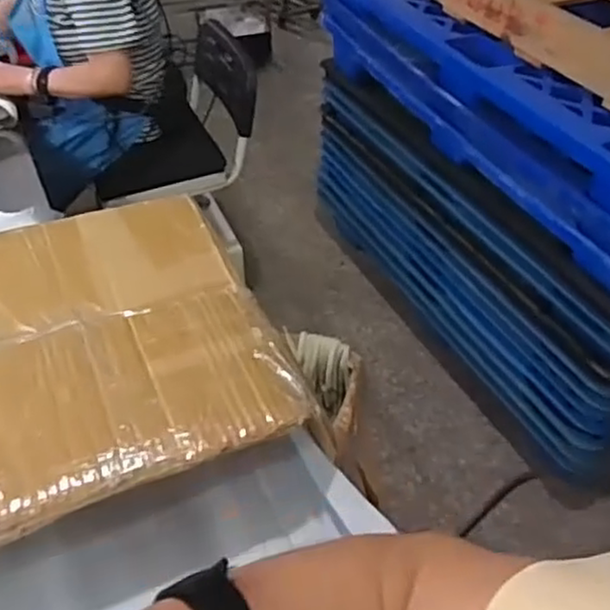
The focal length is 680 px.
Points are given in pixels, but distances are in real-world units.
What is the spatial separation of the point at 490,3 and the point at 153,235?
3.444 ft

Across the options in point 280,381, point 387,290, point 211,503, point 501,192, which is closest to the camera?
point 280,381

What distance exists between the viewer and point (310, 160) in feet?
8.540

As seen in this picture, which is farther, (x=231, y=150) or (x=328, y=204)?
(x=328, y=204)

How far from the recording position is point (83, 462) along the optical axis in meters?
0.493

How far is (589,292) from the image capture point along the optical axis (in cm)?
123.9

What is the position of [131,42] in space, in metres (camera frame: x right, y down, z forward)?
(-0.317, -0.487, 1.229)

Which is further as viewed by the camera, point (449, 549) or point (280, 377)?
point (280, 377)

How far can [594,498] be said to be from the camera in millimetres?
1521

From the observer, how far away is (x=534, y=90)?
1.278 metres

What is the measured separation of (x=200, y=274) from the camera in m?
0.626

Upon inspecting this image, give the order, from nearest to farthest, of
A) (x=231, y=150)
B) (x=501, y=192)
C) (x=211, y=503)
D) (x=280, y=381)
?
1. (x=280, y=381)
2. (x=211, y=503)
3. (x=501, y=192)
4. (x=231, y=150)

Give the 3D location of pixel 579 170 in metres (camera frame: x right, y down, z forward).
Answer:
(0.486, -0.241, 1.155)

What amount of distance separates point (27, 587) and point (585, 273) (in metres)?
1.013

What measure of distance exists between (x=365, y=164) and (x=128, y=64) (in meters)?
0.750

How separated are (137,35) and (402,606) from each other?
1.188 meters

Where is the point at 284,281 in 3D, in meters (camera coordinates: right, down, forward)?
(-0.056, -0.076, 1.983)

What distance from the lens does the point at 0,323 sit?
56.5 centimetres

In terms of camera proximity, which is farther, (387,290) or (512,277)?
(387,290)

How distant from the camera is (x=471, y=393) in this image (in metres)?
1.754

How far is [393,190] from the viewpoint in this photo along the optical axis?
173.8cm

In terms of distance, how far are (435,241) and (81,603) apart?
1.249m

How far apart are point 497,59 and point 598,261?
0.497 meters
